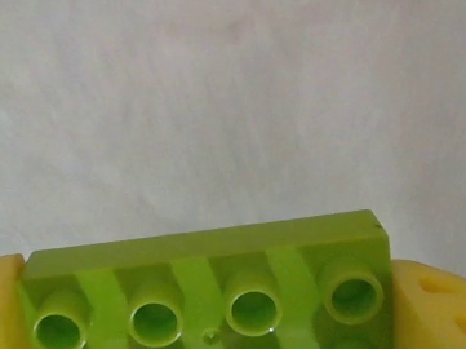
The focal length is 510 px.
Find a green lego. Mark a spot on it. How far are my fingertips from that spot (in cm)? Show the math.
Where the fingertips would meet: at (208, 291), depth ≈ 9.3 cm
Green lego: at (267, 314), depth ≈ 8.2 cm
Forward = object depth − fingertip depth = 8.2 − 9.3 = -1.1 cm
Right of the fingertips ≈ 0.9 cm
Down from the fingertips ≈ 0.0 cm
Total distance = √(forward² + right² + down²) = √((-1.1)² + 0.9² + 0.0²) = 1.4 cm
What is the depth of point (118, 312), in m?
0.083
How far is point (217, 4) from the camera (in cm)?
14.6
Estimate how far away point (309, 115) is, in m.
0.146
